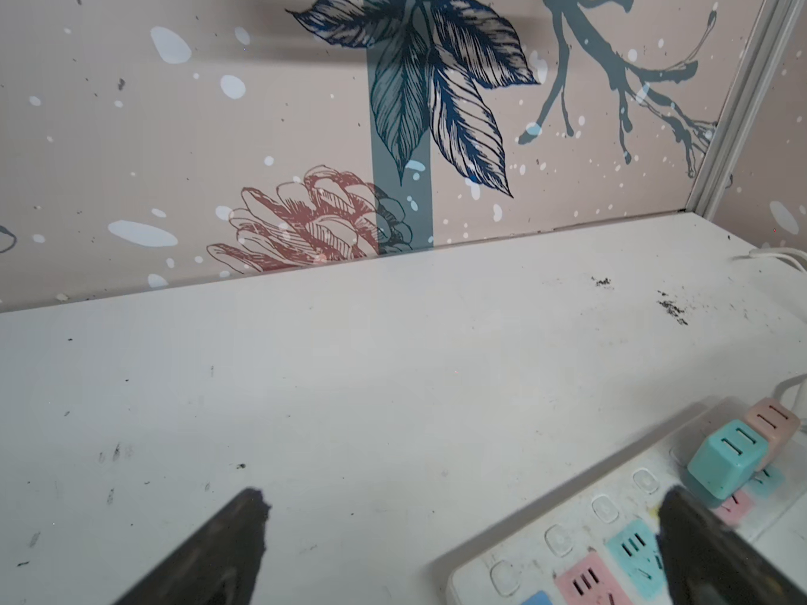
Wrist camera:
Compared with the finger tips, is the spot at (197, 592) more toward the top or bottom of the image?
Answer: bottom
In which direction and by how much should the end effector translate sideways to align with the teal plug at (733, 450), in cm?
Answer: 18.2 cm to the right
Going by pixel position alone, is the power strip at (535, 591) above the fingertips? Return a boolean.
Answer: false
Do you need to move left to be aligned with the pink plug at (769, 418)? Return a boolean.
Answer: false
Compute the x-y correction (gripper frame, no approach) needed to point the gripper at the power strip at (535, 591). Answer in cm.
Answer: 4.6 cm to the right, 16.9 cm down
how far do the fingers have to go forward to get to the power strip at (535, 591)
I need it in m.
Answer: 0.070 m
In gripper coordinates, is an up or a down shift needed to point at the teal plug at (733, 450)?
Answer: down
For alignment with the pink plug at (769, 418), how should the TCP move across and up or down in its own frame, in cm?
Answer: 22.4 cm to the right, 12.5 cm down
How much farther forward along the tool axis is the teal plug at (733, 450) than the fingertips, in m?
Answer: 0.124 m
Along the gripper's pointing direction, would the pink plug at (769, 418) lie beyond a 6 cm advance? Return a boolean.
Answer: true
